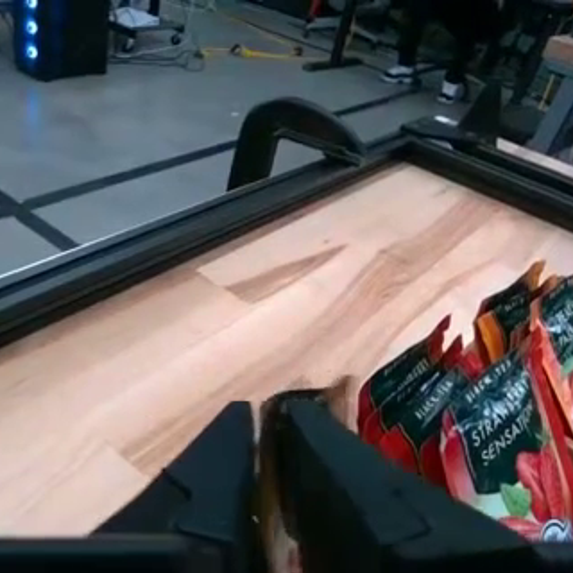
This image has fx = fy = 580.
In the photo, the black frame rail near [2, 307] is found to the left of the gripper.
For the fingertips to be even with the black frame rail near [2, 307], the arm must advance 0.13 metres.
